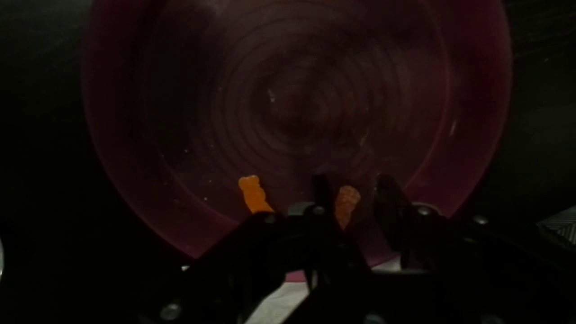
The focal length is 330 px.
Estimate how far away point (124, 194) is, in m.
0.167
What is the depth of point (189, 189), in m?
0.181
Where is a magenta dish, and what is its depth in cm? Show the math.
Pixel: (481, 94)
Endpoints: (90, 132), (501, 132)
Apparent size = 501 - 90 = 411 px
Physical size ≈ 20.2 cm
Distance from the camera = focal length · physical size / apparent size = 330 · 20.2 / 411 = 16.2 cm
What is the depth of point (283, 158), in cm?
17.5
